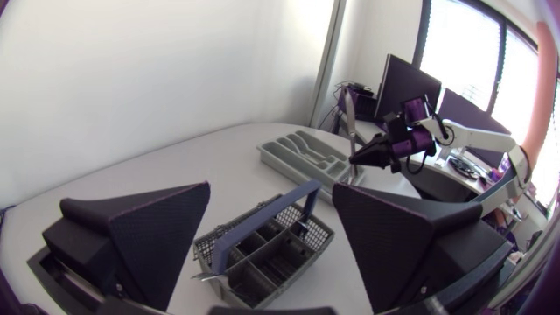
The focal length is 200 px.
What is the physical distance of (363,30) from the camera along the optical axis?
185.8 centimetres

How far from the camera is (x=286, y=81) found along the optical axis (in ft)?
3.792

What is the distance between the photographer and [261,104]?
1.065 m

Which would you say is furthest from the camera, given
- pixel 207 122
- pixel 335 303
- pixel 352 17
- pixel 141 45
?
pixel 352 17

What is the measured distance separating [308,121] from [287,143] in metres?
0.382

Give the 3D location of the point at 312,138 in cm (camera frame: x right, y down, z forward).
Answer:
(18.2, -1.8, 86.6)

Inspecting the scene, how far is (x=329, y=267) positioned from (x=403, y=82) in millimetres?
1250

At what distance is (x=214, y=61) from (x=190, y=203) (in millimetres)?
755

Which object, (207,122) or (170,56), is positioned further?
(207,122)

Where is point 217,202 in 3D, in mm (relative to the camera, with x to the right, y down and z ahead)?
(-149, 163, 512)

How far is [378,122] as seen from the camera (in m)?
1.437

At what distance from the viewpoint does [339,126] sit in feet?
5.258

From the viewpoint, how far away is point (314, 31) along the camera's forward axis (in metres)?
1.147

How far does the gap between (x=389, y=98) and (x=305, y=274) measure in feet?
3.949

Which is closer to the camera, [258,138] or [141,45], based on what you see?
[141,45]

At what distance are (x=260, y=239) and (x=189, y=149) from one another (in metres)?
0.510

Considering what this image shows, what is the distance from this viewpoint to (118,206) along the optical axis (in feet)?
0.153

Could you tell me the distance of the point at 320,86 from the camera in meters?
1.011

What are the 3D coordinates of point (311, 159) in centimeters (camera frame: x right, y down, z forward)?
(15.5, 6.5, 75.4)

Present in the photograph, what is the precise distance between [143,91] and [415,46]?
2.421m

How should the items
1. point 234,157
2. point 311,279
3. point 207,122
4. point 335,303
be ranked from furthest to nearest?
1. point 207,122
2. point 234,157
3. point 311,279
4. point 335,303

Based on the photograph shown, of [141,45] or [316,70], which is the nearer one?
[141,45]

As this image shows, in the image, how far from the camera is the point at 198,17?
0.572 meters
